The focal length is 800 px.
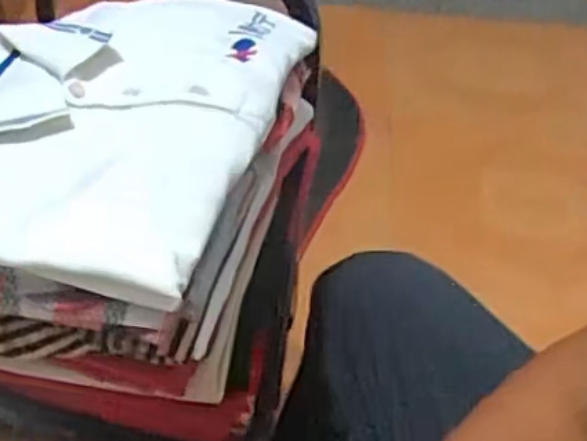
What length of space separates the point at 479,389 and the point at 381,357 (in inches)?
2.80

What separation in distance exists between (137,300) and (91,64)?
20.0 centimetres

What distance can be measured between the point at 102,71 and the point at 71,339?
19.1 cm

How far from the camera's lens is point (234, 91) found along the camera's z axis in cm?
49.9

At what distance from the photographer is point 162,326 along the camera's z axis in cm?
41.9

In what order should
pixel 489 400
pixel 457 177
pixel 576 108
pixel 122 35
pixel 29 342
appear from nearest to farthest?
1. pixel 489 400
2. pixel 29 342
3. pixel 122 35
4. pixel 457 177
5. pixel 576 108

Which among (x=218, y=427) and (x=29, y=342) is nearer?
(x=29, y=342)

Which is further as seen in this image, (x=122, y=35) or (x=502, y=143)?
(x=502, y=143)

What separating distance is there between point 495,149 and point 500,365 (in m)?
1.090

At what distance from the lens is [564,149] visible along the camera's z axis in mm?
1685

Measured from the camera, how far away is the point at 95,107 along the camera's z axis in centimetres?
50.3

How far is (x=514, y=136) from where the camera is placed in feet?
5.484

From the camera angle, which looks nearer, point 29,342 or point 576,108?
point 29,342

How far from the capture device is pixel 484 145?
1.622m

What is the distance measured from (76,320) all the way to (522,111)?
143.1 cm

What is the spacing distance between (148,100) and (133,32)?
0.320 ft

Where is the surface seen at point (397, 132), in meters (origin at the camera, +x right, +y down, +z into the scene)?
(0.196, -0.169, 1.563)

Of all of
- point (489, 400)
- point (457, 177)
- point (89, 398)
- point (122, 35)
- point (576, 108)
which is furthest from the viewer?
point (576, 108)

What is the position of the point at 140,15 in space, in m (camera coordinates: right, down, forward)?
(-0.116, -0.155, 0.598)

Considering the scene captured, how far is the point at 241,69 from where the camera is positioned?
522mm

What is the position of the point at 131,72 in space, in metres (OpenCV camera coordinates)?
(-0.107, -0.098, 0.523)

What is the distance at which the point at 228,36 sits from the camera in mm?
554

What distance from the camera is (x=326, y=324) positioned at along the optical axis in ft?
2.021
